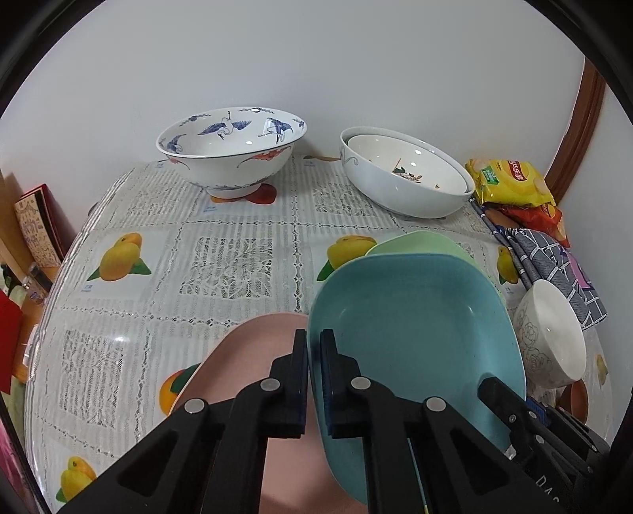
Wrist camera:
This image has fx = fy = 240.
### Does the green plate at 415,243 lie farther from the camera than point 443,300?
yes

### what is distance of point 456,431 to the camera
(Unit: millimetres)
About 54 mm from the camera.

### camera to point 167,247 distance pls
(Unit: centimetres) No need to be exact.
That's 21 cm.

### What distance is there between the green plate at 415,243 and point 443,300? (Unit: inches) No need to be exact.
That's roughly 3 in.

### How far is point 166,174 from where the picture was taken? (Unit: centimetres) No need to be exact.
Estimated at 30 cm.

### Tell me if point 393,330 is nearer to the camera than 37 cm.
yes

